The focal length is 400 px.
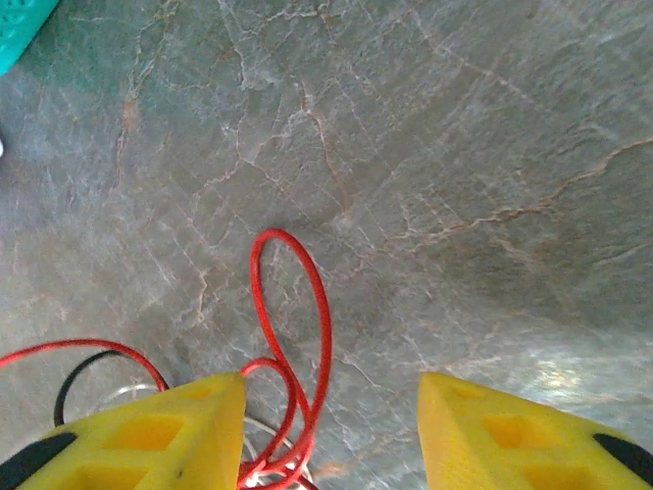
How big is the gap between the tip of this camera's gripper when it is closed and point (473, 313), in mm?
47

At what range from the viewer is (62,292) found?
238 millimetres

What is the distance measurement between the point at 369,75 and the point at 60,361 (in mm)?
286

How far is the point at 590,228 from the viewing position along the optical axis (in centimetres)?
9.2

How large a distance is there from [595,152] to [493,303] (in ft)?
0.147

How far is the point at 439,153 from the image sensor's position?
0.104 m

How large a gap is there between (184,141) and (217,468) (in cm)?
11.5

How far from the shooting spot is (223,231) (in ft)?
0.500

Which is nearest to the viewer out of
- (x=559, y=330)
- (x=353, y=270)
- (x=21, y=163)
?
(x=559, y=330)

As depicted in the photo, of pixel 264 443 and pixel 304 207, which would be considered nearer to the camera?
pixel 304 207

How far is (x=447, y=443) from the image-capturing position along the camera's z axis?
72 mm

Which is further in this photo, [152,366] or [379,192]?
[152,366]

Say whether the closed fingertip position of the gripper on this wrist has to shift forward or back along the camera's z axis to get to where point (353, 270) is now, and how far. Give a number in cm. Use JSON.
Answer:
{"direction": "forward", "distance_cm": 3.5}

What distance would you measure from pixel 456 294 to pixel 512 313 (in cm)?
1.5

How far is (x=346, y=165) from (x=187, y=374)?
140mm

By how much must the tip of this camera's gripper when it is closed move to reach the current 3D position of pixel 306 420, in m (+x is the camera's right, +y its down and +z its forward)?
(-0.009, 0.031, 0.054)

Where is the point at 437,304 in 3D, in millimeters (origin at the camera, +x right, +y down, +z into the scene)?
(31, 19, 117)

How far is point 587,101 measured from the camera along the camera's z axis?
0.085m

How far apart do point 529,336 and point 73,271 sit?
0.229 m

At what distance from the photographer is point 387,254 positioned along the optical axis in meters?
0.121

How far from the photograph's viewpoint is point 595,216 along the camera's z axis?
9.1cm

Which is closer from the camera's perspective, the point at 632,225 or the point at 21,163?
the point at 632,225

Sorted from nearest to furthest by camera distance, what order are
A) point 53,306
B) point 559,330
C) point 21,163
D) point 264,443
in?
point 559,330 < point 264,443 < point 21,163 < point 53,306

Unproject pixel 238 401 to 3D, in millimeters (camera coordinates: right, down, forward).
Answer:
(-20, 35, 87)

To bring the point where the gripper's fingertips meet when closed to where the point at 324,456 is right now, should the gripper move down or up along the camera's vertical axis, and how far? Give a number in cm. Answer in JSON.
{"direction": "down", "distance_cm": 5.4}

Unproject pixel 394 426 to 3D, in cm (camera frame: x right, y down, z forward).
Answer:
(2.3, 6.5, 14.0)

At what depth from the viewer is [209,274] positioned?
164 mm
